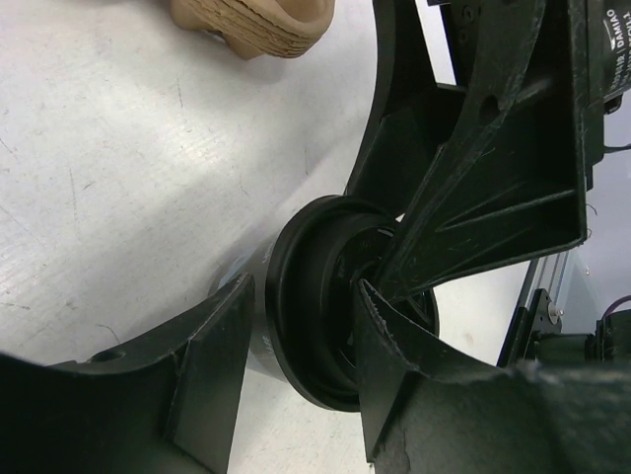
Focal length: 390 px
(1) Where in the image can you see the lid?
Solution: [315, 316]
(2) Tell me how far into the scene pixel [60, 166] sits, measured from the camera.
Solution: Somewhere near 184 mm.
